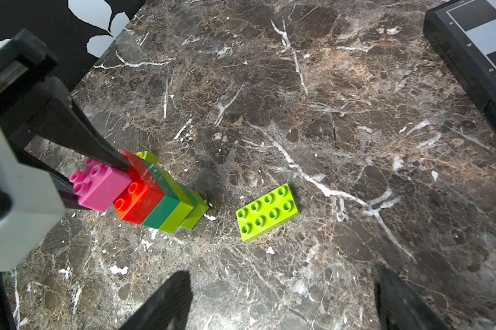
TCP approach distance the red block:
9.9 centimeters
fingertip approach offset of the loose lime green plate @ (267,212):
12.7 centimeters
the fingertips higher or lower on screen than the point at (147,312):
higher
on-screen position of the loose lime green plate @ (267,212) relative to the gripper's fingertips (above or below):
above
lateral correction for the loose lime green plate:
left
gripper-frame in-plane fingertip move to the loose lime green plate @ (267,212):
left 1.6 centimeters / down 8.1 centimeters
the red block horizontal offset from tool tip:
left 11.3 centimeters
